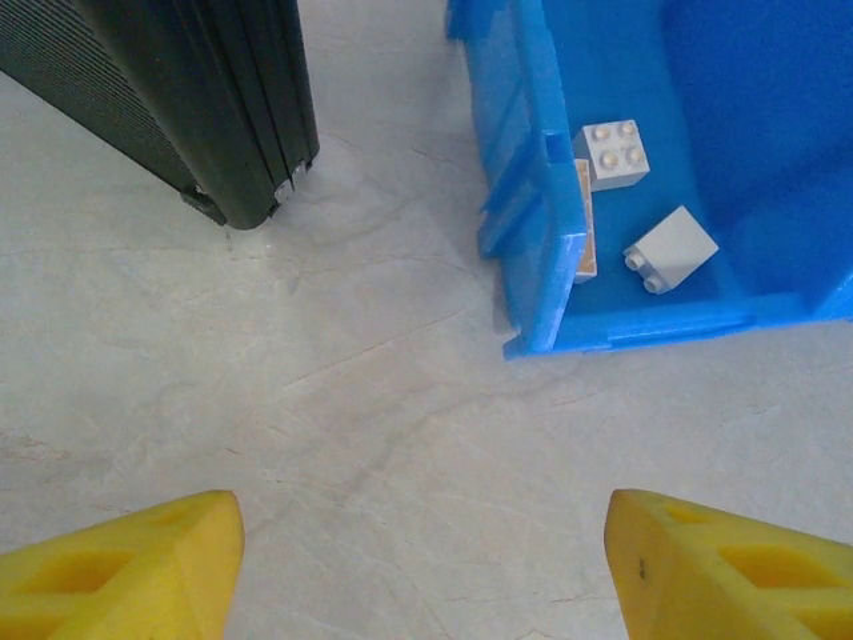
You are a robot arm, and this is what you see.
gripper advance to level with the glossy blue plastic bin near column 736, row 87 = 229 mm
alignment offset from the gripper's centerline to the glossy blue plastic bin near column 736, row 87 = right by 166 mm, then up by 64 mm
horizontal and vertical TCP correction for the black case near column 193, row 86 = left by 67 mm, then up by 68 mm
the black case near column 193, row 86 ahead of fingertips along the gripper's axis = 99 mm
